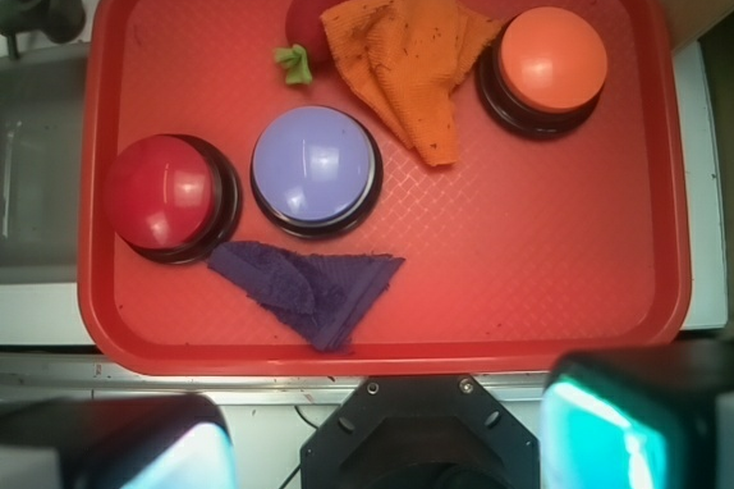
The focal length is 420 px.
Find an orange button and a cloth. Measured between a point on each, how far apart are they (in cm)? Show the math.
Orange button: at (553, 60), depth ≈ 25.9 cm
Cloth: at (407, 65), depth ≈ 26.6 cm
Gap in the image plane ≈ 9.2 cm
Depth gap = 26.6 - 25.9 = 0.7 cm
Distance = sqrt(gap in the image plane^2 + depth gap^2) = sqrt(9.2^2 + 0.7^2) = 9.2 cm
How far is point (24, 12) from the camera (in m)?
0.274
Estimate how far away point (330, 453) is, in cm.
26.2
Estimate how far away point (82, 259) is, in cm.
27.5
